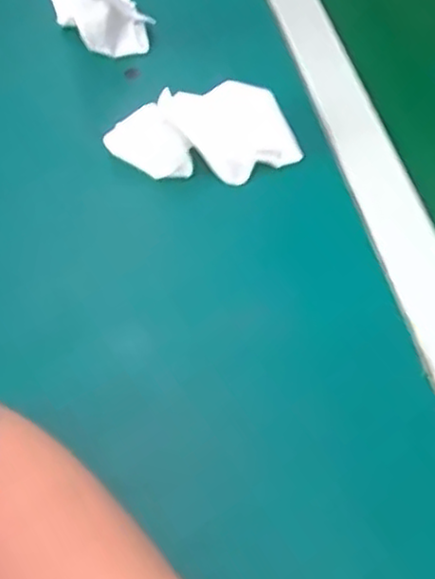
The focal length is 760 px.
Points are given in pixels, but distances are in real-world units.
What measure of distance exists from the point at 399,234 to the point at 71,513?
271 millimetres

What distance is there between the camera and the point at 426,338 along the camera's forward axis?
0.45m

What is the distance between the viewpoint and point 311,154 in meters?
0.53

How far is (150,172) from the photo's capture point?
0.51 metres

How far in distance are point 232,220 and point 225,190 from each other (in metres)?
0.02

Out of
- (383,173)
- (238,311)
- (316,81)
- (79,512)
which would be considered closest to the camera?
(79,512)

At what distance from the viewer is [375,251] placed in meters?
0.48

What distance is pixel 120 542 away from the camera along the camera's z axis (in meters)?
0.34

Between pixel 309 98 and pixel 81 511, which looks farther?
pixel 309 98

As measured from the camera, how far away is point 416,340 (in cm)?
45.1

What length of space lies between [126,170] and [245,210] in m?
0.09

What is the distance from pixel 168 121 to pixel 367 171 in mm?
143

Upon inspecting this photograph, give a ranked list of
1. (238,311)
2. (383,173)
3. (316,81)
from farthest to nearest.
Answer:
(316,81) → (383,173) → (238,311)

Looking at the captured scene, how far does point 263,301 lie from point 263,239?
45 millimetres

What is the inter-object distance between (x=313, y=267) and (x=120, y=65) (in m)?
0.23

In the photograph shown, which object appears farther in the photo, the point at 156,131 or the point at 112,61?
the point at 112,61

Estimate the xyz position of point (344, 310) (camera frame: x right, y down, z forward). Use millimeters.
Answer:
(78, 12, 465)

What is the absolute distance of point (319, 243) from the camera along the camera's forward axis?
0.49 metres

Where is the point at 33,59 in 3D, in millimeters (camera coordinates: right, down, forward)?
(-145, -182, 586)

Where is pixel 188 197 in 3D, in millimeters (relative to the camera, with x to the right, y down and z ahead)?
(-20, -64, 512)

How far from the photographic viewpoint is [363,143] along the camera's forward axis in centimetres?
53.9

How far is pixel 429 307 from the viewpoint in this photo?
1.519ft
